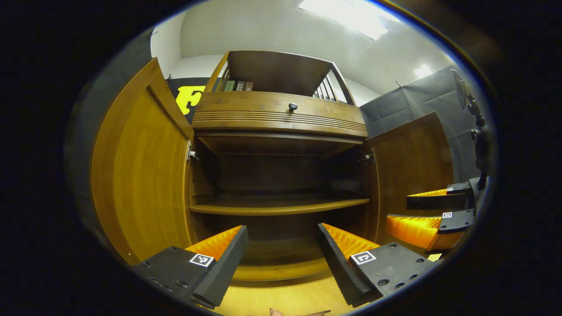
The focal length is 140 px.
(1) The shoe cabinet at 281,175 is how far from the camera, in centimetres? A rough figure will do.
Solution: approx. 70 centimetres
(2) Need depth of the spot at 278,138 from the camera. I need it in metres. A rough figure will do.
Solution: approx. 0.40 metres
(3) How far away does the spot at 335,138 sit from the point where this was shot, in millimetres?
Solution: approx. 415 millimetres
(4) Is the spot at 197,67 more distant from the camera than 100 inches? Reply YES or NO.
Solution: NO
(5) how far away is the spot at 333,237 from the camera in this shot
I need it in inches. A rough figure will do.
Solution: approx. 4 inches
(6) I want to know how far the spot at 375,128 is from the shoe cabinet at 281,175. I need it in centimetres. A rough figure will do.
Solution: approx. 103 centimetres
